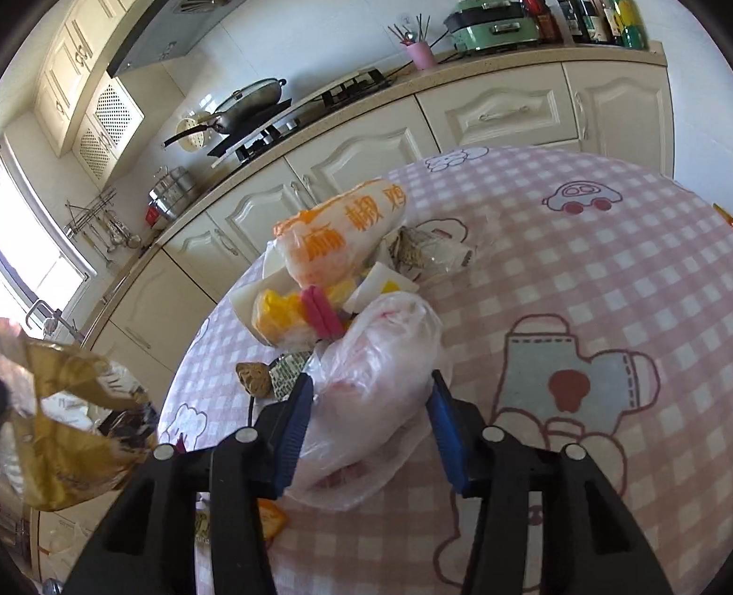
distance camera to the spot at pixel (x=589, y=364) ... 104 mm
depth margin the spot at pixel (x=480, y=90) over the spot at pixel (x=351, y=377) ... 420 mm
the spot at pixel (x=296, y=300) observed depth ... 157 mm
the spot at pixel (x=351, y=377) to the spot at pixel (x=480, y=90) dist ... 734 mm
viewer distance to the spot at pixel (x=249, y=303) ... 202 mm
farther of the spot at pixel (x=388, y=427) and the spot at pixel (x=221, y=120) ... the spot at pixel (x=221, y=120)
